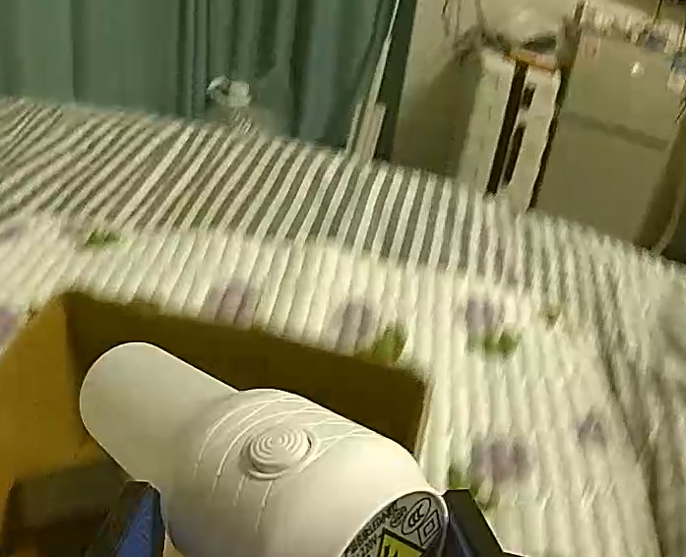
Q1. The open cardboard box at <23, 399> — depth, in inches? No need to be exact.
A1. Approx. 12in.

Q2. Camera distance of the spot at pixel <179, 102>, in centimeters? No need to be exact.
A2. Approx. 248cm.

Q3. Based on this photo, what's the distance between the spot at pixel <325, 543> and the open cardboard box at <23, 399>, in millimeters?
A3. Approx. 284mm.

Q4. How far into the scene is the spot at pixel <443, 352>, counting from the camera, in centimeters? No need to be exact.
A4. Approx. 48cm.

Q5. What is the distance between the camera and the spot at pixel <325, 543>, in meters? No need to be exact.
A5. Approx. 0.09m.

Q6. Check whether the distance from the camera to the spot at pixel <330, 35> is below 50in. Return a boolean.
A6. False

